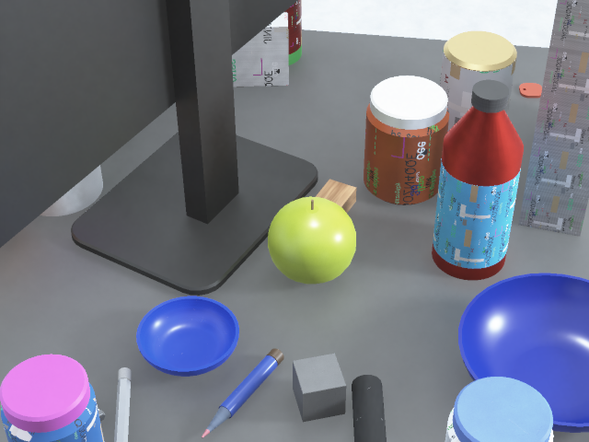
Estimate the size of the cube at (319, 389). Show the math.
Real span ~ 4.9 cm
Opposite edges: (313, 357), (325, 417)
Apparent span = sqrt((325 - 313)**2 + (417 - 357)**2) = 61 px
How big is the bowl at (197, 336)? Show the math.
Real span ~ 8.5 cm
Opposite edges: (136, 336), (237, 336)
Apparent span = 237 - 136 = 101 px
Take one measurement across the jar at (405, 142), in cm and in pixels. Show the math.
Real span ~ 12.6 cm
Opposite edges: (401, 205), (410, 76)
Apparent span = sqrt((410 - 401)**2 + (205 - 76)**2) = 129 px
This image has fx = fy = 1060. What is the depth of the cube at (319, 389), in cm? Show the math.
Distance from the camera = focal length * real span / apparent span = 1060 * 4.9 / 61 = 85.1 cm
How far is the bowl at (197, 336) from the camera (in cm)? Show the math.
Distance from the camera = focal length * real span / apparent span = 1060 * 8.5 / 101 = 89.2 cm
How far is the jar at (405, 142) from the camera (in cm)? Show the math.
Distance from the camera = focal length * real span / apparent span = 1060 * 12.6 / 129 = 103.5 cm
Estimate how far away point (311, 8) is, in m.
3.039
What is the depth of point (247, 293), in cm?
96.5
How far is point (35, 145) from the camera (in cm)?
79.8
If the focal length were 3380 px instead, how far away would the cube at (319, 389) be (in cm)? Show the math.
Distance from the camera = focal length * real span / apparent span = 3380 * 4.9 / 61 = 271.5 cm
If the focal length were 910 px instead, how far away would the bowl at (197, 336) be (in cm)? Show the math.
Distance from the camera = focal length * real span / apparent span = 910 * 8.5 / 101 = 76.6 cm
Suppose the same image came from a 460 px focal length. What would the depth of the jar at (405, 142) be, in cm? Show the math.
Distance from the camera = focal length * real span / apparent span = 460 * 12.6 / 129 = 44.9 cm
